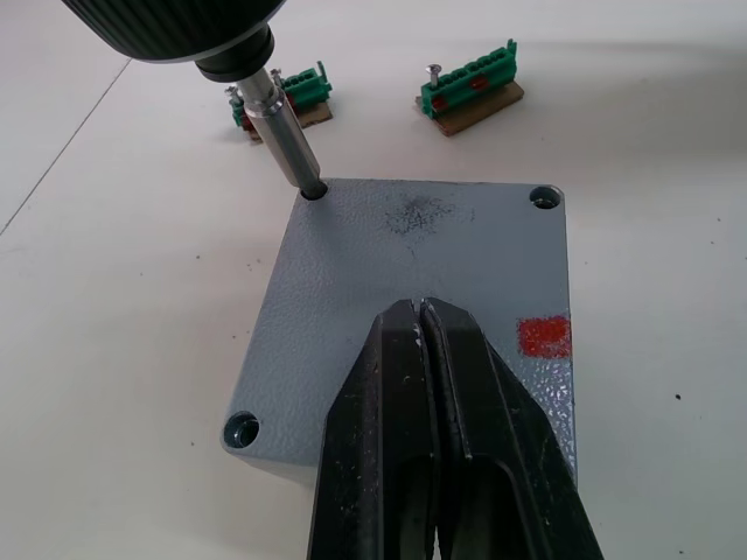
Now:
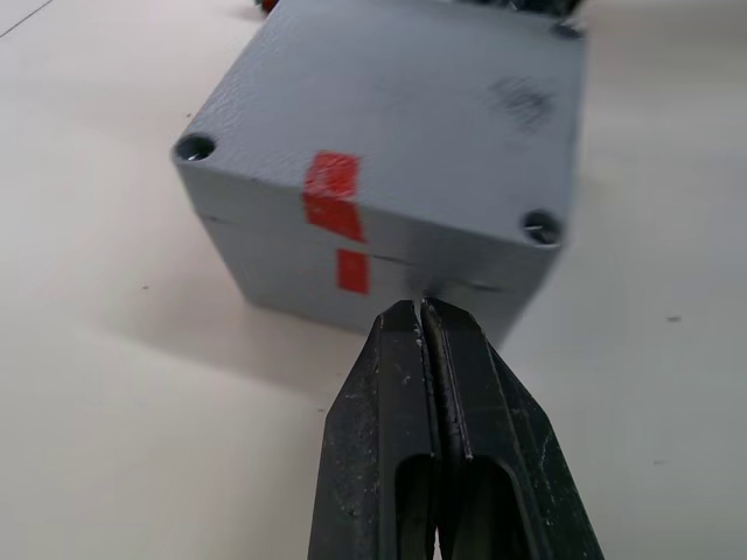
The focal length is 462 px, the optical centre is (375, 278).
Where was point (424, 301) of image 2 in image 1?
on the gripper
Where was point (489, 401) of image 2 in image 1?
on the gripper
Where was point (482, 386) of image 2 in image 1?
on the gripper
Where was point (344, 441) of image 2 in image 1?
on the gripper
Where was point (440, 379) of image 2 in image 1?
on the gripper
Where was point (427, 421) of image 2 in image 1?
on the gripper
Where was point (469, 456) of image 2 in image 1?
on the gripper
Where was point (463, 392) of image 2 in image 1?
on the gripper
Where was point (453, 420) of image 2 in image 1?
on the gripper
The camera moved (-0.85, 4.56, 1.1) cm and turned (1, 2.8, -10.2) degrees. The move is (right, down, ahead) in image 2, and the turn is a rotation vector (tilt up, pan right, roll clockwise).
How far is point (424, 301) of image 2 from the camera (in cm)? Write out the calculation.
Match in image 1: it moves with the camera, so can't triangulate
Estimated depth ≈ 9.6 cm
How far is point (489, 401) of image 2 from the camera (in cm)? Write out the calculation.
Match in image 1: it moves with the camera, so can't triangulate
Estimated depth ≈ 6.4 cm
